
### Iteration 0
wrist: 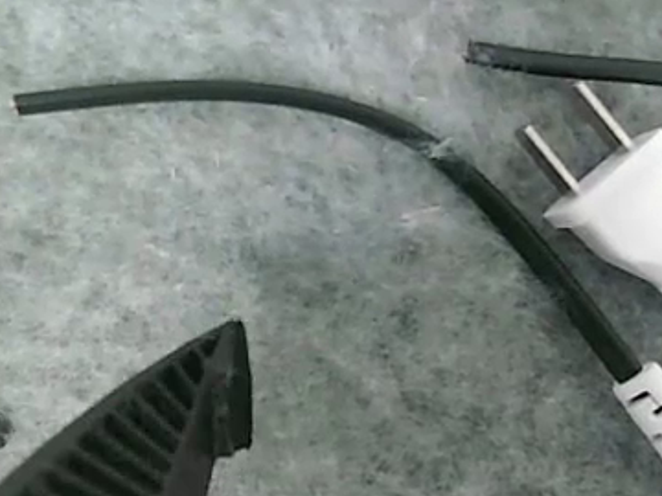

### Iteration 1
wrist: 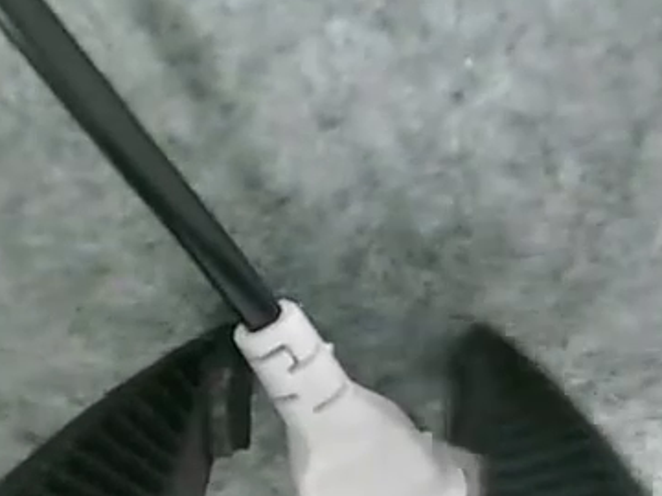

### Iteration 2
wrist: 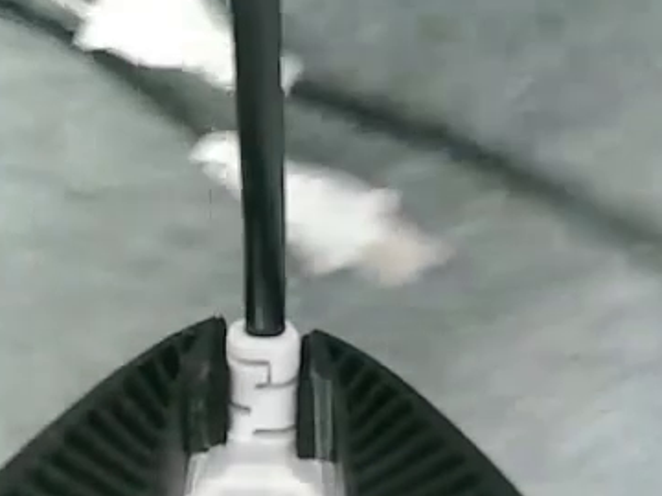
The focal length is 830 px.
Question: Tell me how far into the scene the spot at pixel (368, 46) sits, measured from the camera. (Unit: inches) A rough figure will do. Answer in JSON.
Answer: {"value_in": 7}

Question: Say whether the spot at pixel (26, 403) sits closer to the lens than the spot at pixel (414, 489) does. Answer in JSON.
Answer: {"value": false}

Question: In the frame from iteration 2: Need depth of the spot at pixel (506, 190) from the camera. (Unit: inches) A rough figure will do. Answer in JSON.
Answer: {"value_in": 8}

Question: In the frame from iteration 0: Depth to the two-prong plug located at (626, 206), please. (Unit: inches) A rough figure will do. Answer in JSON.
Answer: {"value_in": 6}

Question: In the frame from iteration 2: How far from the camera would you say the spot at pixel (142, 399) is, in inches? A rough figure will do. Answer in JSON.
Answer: {"value_in": 4}

